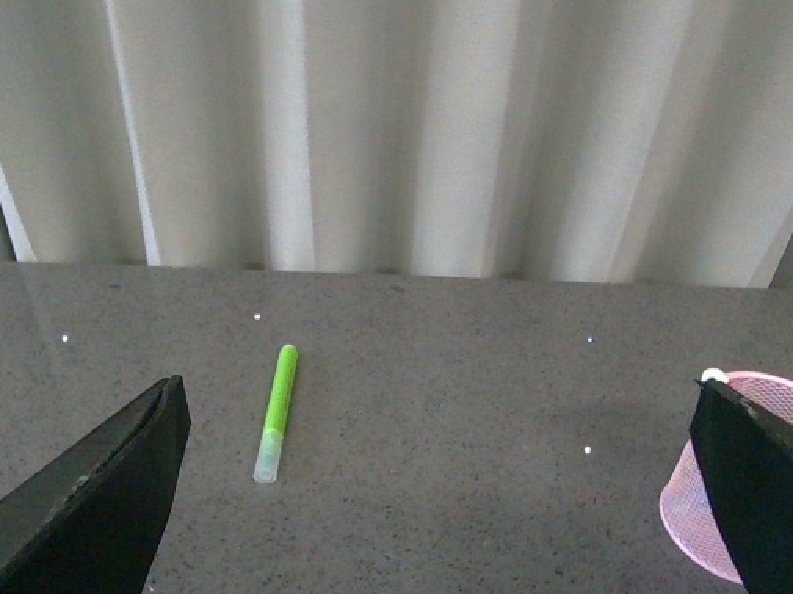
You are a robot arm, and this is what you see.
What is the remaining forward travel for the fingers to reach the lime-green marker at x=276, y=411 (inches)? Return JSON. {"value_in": 10.8}
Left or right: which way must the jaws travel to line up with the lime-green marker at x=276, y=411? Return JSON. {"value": "left"}
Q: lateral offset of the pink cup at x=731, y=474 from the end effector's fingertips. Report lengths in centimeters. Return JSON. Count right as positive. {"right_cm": 4.3}
